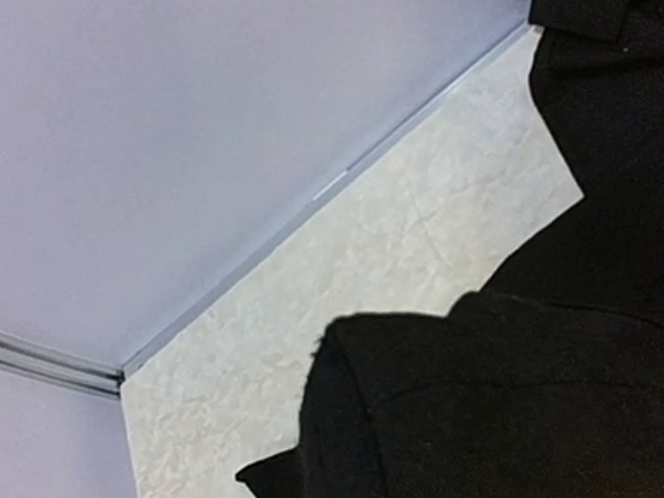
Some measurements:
### how far apart the spot at pixel (256, 152) and the spot at pixel (197, 302)
[centimeters] Number only.
19.9

### how far apart the spot at pixel (18, 297) and the spot at pixel (38, 123)
[centimeters] Number only.
22.3

### how far apart the spot at pixel (85, 28) and the spot at pixel (307, 102)
[centimeters] Number only.
19.9

### how about the spot at pixel (197, 302), is it farther than 90 centimetres from the camera
(yes/no)
No

### How far back from the lens is the spot at pixel (226, 314), in centimeters? Number only.
59.5

### How do the spot at pixel (256, 152) and the spot at pixel (38, 123) compare, which is closer to the camera?
spot at pixel (38, 123)

### How far back from the lens is the spot at pixel (18, 297), in centimeters? Number only.
55.6

